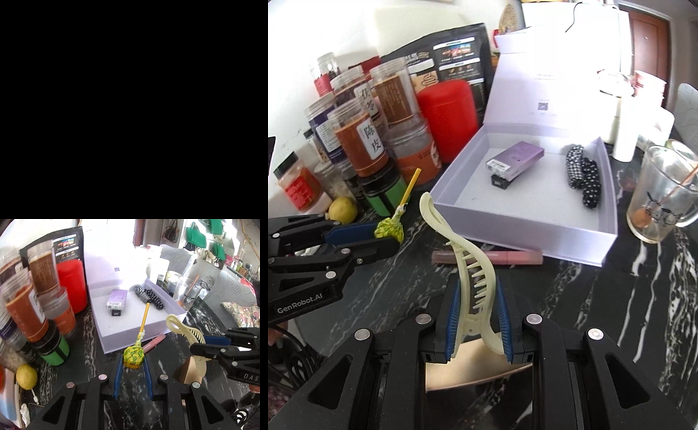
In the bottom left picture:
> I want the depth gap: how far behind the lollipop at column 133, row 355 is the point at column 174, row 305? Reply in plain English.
7.1 inches, approximately.
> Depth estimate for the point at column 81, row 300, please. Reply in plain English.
About 11.2 inches from the camera.
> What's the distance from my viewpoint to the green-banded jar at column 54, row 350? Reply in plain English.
The depth is 6.2 inches.
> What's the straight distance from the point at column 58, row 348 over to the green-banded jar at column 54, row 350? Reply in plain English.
About 0.5 inches apart.
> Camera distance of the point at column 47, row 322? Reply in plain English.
About 6.1 inches.
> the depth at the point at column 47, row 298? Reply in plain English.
6.3 inches.
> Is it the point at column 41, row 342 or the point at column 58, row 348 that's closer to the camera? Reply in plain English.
The point at column 41, row 342 is in front.
